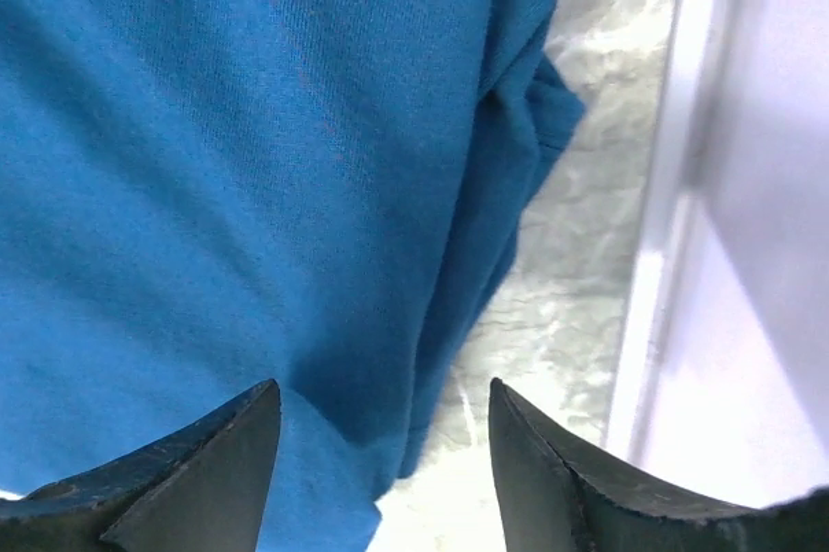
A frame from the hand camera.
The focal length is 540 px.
Please estimate how far the blue cloth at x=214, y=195 lies ahead of the gripper tips along its pointing axis.
I'd say 2.2 centimetres.
Does the blue cloth appear on the left or right relative to the tool tip?
Pretty sure it's left.
